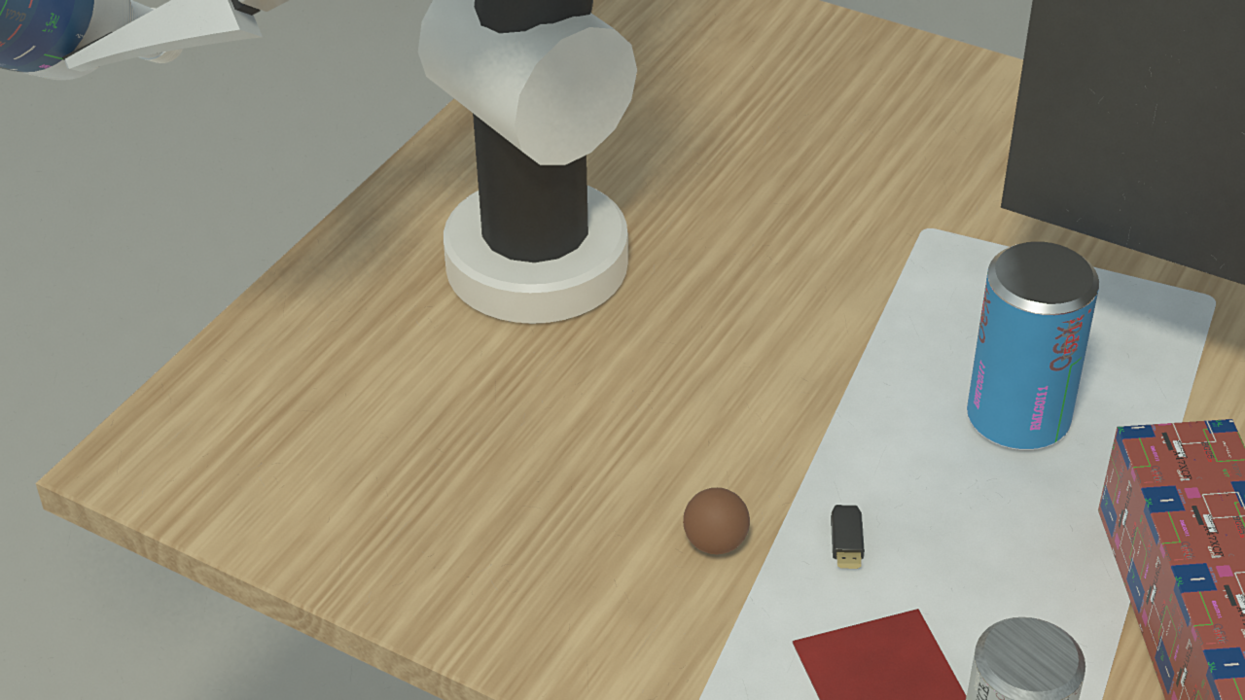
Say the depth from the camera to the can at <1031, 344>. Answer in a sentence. The picture puts the can at <1031, 344> at a depth of 1169 millimetres.
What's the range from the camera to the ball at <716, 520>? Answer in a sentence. The distance from the camera to the ball at <716, 520> is 1148 millimetres.
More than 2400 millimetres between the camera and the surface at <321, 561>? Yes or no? no
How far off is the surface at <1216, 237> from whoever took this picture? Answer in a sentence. The depth at the surface at <1216, 237> is 1162 millimetres.
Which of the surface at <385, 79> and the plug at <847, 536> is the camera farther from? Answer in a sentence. Of the surface at <385, 79> and the plug at <847, 536>, the one sitting further away is the surface at <385, 79>.
